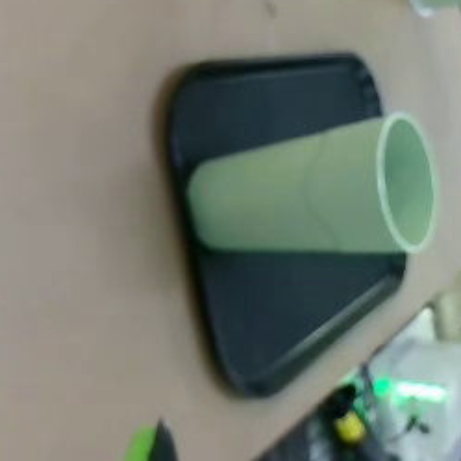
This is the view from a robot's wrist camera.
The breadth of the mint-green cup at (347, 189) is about 7 cm.
